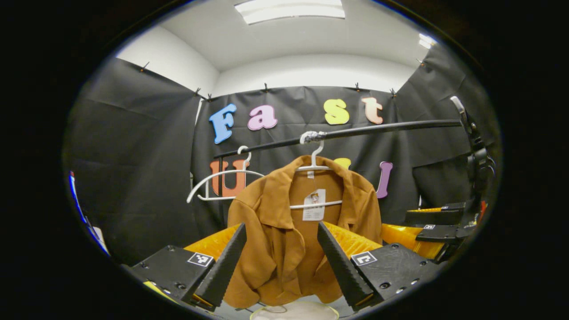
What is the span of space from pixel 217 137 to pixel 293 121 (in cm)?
53.3

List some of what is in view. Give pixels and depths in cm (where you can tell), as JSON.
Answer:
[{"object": "brown collared shirt", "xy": [293, 231], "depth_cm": 24.7}, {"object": "black stand", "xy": [475, 151]}, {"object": "paper tag", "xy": [314, 214], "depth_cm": 30.3}, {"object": "laundry hamper", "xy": [295, 311]}, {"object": "white hanger", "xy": [314, 166]}, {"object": "black rail", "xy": [356, 130], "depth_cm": 25.8}]

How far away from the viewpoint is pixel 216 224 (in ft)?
2.75

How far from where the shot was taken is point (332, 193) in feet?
1.02

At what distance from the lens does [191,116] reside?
83.0 cm

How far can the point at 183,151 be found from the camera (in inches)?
30.25

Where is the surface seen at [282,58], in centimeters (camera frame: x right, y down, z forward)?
(-7.1, -160.5, 143.4)

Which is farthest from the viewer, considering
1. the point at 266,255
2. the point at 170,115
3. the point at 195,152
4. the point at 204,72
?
the point at 204,72

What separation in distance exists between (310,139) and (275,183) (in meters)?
0.13

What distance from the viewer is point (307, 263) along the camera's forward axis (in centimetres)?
25.6

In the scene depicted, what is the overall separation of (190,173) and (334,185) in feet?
2.99

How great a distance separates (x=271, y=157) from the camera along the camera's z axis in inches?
35.16

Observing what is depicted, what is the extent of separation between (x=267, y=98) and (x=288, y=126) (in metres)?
0.31

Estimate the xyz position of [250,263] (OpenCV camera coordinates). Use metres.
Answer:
(-0.078, 0.241, 0.225)

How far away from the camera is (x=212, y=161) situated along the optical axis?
89.5 cm

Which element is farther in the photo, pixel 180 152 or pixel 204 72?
pixel 204 72

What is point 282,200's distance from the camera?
265 millimetres

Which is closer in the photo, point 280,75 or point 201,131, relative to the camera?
point 201,131
